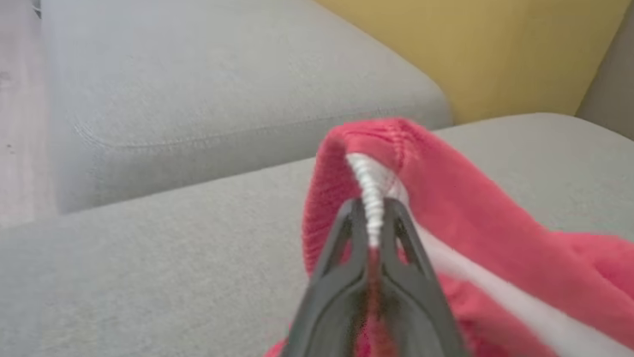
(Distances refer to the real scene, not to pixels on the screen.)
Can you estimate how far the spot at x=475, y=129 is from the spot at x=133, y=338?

About 44.3 cm, straight-line.

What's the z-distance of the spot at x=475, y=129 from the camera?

Estimated at 52.2 cm.

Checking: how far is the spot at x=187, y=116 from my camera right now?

51.1 cm.

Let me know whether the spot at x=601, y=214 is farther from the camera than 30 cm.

yes

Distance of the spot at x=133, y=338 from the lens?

That's 23.8 cm.

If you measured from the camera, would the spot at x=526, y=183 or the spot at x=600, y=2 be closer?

The spot at x=526, y=183 is nearer the lens.

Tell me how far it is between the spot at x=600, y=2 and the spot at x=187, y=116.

Close to 67.3 cm.

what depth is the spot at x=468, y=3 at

I'd say 67.2 cm.

